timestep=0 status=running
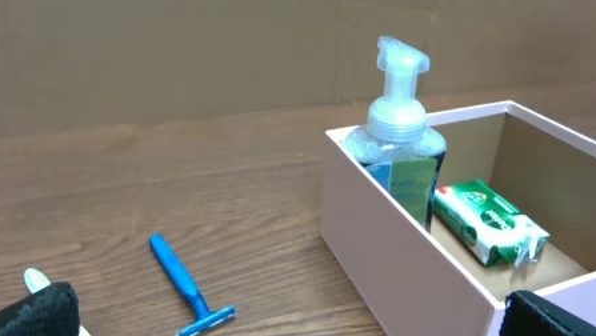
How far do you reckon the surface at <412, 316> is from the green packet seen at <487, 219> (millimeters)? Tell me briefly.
Roughly 147 millimetres in a straight line.
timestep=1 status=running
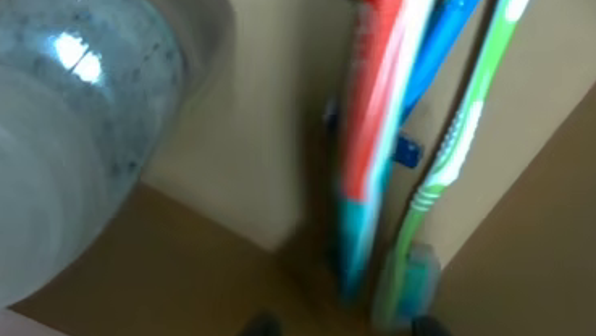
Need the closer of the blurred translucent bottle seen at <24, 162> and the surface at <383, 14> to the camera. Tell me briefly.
The blurred translucent bottle seen at <24, 162>.
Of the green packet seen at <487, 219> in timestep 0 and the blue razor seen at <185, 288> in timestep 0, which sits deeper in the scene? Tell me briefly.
The green packet.
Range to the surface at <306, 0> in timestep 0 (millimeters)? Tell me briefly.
565 millimetres from the camera.
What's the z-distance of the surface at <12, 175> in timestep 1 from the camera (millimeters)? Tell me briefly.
Roughly 86 millimetres.
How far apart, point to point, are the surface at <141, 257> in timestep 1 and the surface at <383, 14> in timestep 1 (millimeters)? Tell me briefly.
My estimate is 113 millimetres.
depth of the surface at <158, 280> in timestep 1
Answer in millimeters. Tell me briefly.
Approximately 179 millimetres.
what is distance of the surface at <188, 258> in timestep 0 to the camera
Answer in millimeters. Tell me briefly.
That's 361 millimetres.
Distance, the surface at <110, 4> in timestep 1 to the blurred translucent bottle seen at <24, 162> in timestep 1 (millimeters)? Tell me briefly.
Around 36 millimetres.
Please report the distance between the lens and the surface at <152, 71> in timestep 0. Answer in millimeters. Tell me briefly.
Maybe 564 millimetres.
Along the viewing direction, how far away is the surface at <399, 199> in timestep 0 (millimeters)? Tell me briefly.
It's about 329 millimetres away.
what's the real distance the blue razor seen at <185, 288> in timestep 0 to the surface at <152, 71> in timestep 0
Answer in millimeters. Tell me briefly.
Approximately 349 millimetres.
